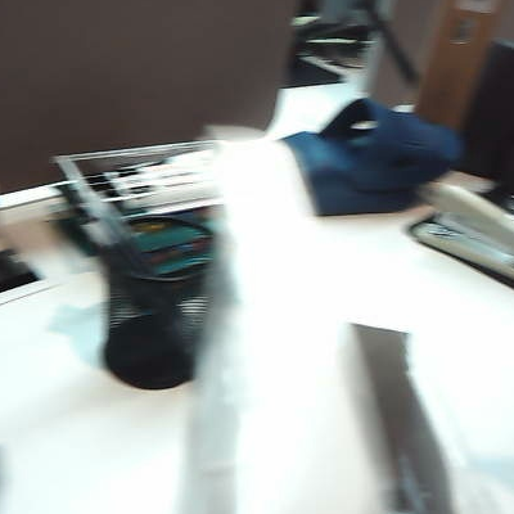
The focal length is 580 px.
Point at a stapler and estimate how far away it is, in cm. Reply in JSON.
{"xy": [468, 229], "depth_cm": 62.7}
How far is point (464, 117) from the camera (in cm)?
83.1
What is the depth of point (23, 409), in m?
0.40
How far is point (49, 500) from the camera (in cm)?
34.4
